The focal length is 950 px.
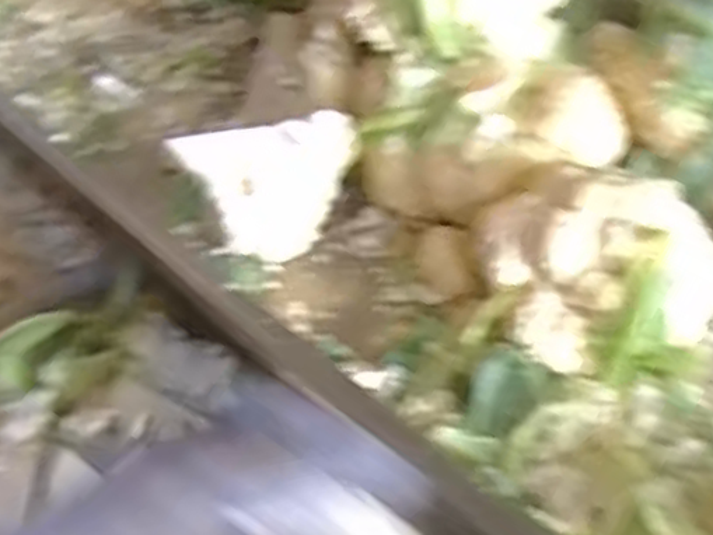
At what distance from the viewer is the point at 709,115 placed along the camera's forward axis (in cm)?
60.4

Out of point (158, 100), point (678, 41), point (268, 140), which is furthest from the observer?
point (158, 100)

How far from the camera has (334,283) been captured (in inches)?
25.70

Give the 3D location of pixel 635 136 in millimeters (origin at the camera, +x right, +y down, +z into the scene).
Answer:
(187, -88, 639)

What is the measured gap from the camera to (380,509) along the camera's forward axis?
0.978 ft

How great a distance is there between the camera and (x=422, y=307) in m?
0.613

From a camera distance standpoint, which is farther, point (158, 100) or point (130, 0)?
point (130, 0)

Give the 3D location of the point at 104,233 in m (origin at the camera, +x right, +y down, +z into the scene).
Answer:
(-0.242, -0.033, 0.919)

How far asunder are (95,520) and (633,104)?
0.480m

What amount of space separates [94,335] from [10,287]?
18.0 centimetres

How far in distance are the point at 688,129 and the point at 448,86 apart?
15.7cm

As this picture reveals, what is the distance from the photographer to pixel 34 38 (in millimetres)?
946

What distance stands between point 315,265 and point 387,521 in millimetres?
378

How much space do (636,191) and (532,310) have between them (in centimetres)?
8.9

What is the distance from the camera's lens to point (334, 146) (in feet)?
2.177

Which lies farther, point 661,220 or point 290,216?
point 290,216

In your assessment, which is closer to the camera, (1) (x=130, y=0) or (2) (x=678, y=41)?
(2) (x=678, y=41)

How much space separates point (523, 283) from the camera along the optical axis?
0.547m

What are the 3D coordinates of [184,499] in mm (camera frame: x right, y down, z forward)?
(-50, 67, 278)

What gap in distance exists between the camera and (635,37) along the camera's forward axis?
24.31 inches

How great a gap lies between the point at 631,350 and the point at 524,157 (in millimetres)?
148

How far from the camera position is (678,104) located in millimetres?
604

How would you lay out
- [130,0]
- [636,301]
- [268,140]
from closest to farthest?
[636,301] → [268,140] → [130,0]
